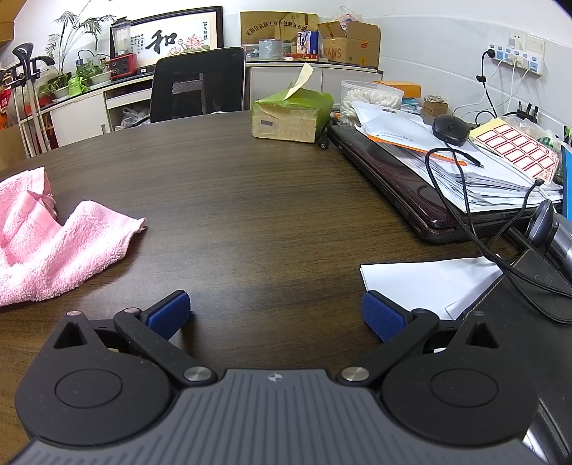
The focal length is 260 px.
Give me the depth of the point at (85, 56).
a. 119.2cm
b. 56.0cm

a

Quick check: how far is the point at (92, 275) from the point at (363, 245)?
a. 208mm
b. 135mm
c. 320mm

a

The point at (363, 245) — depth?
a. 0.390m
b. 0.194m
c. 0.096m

b

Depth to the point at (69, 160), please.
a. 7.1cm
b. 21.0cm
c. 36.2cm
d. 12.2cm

c

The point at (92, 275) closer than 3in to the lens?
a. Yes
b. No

b

